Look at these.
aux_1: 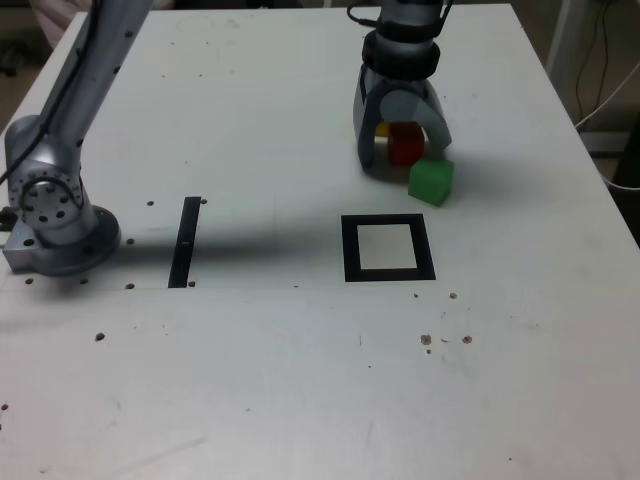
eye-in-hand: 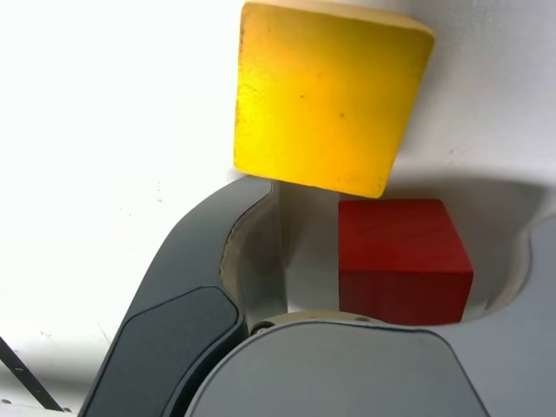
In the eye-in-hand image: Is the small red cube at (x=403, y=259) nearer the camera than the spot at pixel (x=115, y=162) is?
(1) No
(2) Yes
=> (2)
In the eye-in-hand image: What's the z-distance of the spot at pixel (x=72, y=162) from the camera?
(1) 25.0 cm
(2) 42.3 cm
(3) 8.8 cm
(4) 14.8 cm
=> (4)
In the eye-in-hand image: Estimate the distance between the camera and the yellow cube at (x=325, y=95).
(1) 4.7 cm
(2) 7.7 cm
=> (2)
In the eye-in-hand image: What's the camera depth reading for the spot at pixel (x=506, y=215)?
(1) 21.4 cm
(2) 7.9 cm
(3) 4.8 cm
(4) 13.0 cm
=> (4)
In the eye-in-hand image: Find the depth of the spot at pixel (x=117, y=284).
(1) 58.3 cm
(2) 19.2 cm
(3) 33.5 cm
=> (2)
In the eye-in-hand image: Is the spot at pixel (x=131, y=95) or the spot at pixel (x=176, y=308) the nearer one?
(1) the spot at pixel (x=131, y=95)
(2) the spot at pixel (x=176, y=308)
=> (2)
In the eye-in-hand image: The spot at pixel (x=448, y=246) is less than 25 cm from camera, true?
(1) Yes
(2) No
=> (1)
